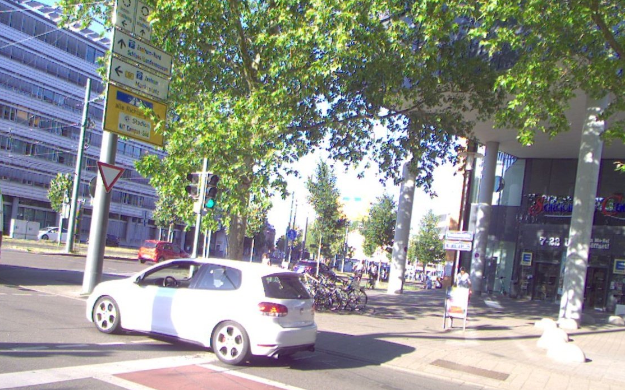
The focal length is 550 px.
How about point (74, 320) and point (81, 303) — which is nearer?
point (74, 320)

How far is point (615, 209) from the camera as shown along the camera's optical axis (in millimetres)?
37009

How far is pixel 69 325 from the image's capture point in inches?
365

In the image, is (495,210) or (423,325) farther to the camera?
(495,210)

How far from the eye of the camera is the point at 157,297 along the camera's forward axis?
8.46 m

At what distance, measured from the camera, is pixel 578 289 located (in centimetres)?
2333

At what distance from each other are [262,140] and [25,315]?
767cm

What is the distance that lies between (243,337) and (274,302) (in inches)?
26.3

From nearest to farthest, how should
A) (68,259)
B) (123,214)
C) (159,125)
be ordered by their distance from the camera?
(159,125), (68,259), (123,214)

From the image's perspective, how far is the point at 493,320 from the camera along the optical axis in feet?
72.3

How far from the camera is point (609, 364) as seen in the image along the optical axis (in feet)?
42.2

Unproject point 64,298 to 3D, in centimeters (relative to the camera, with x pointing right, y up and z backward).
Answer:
(-618, -244, -1317)

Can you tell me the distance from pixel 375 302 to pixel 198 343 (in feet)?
54.9

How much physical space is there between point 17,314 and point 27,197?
6067 centimetres

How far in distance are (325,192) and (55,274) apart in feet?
74.7

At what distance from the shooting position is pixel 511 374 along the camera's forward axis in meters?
9.69

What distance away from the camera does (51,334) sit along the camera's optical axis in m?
8.15

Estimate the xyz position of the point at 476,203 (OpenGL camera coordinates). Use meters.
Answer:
(11.73, -0.68, -41.02)

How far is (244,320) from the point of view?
7.67 m

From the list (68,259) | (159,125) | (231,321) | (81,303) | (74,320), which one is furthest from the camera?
(68,259)

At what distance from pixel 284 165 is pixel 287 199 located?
1.03 meters

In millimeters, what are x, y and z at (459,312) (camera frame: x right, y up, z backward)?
(4458, -3465, -16936)

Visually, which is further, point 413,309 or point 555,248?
point 555,248
